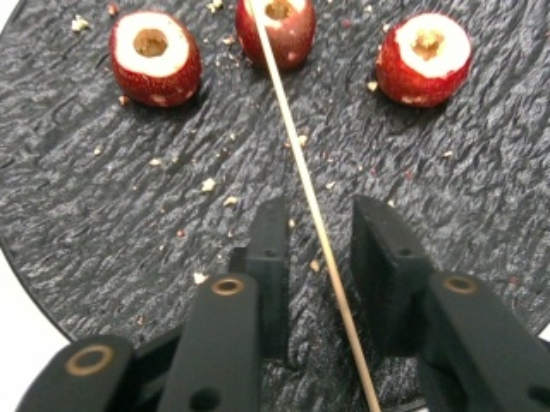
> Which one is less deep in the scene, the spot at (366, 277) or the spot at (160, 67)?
The spot at (366, 277)
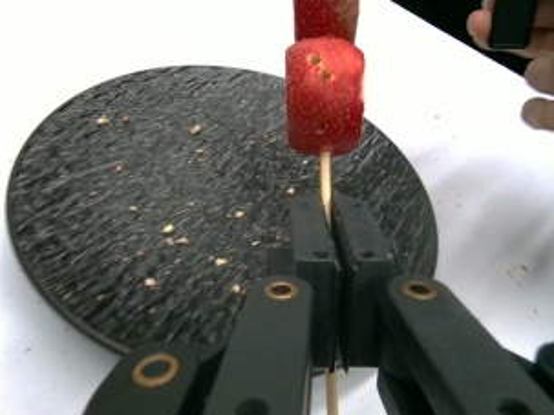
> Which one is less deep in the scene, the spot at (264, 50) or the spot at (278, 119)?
The spot at (278, 119)
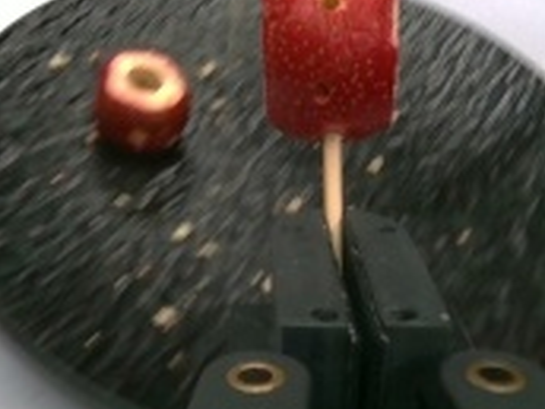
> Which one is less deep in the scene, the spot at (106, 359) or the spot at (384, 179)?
The spot at (106, 359)
